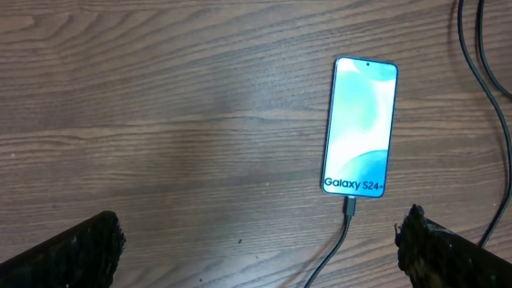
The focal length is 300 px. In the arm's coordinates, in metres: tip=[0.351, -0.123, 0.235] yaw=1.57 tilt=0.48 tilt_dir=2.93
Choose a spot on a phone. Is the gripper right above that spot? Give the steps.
Phone: pixel (365, 77)
Going straight down, the gripper lands at: (241, 157)
Offset right in the picture: about 0.141 m
Offset up in the picture: about 0.092 m
Picture right, in the arm's axes = (cos(yaw), sin(yaw)) = (cos(1.57), sin(1.57)) = (0.001, 1.000)
Picture up, in the arm's axes = (-sin(yaw), cos(yaw)) = (-1.000, 0.001)
Move = offset right * picture right + offset up * picture up = 0.141 * (0.001, 1.000) + 0.092 * (-1.000, 0.001) = (-0.092, 0.141) m
Goal = tip + move = (0.351, -0.123) + (-0.092, 0.141) = (0.259, 0.018) m
Length of the move = sqrt((-0.092)^2 + 0.141^2) = 0.168 m
Lined up (within 0.02 m)? 0.168 >= 0.02, so no
